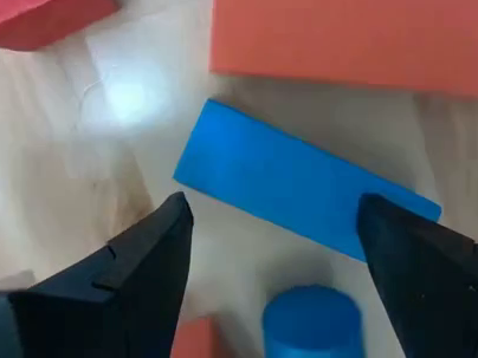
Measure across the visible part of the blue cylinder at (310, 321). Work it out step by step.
Real size ≈ 2.6 cm
Endpoints: (263, 321), (361, 321)
Size in pixels = 361 − 263 = 98 px
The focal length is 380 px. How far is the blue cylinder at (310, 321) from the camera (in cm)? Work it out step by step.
Distance from the camera = focal length × real size ÷ size in pixels = 380 × 2.6 ÷ 98 = 10.1 cm
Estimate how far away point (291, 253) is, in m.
0.11
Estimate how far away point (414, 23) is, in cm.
8.8
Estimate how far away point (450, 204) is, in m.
0.11
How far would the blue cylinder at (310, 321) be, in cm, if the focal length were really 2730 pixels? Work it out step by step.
Distance from the camera = focal length × real size ÷ size in pixels = 2730 × 2.6 ÷ 98 = 72.4 cm
